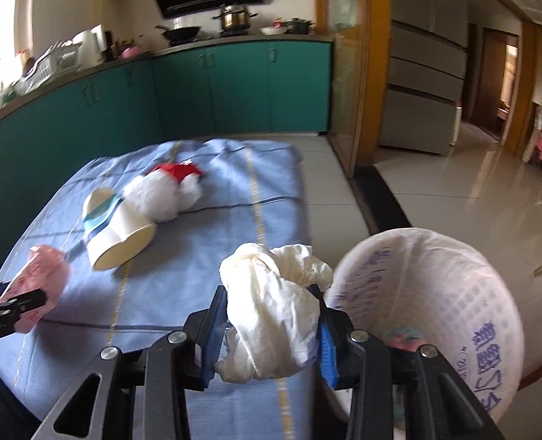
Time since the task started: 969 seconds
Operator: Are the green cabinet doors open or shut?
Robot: Shut
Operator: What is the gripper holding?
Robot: A crumpled white wad
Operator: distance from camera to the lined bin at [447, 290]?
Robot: 28.8 centimetres
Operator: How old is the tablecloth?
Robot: Can't tell from the photo
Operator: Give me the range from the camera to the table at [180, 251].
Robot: 25.6 centimetres
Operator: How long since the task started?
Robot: It has been 969 seconds since the task started.
